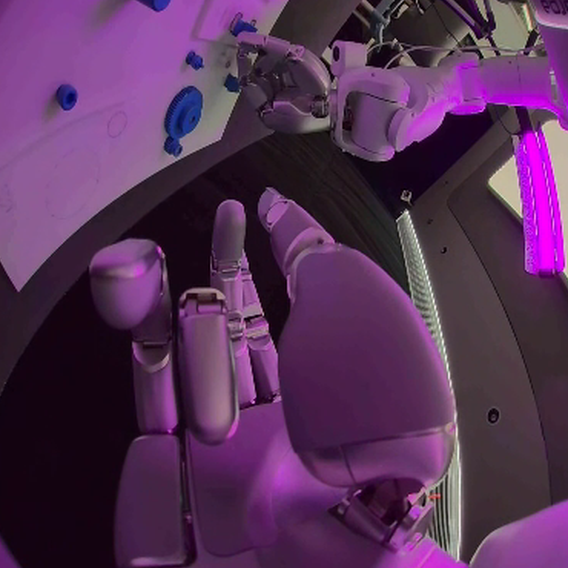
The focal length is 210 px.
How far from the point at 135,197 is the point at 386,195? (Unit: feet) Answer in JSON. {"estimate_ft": 10.0}
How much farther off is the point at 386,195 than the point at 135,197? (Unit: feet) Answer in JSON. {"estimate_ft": 7.8}
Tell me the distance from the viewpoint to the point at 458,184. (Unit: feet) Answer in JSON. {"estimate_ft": 6.5}
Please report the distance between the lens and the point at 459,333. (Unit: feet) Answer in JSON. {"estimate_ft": 4.0}
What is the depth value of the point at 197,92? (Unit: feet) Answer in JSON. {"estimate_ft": 0.7}
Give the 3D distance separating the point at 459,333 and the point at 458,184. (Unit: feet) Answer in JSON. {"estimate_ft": 5.8}
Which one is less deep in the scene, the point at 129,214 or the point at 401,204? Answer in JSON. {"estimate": "point at 129,214"}
